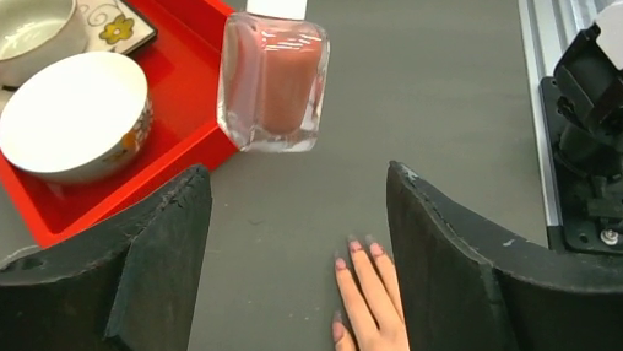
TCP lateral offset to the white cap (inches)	left by 0.2
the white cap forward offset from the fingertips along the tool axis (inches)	0.7
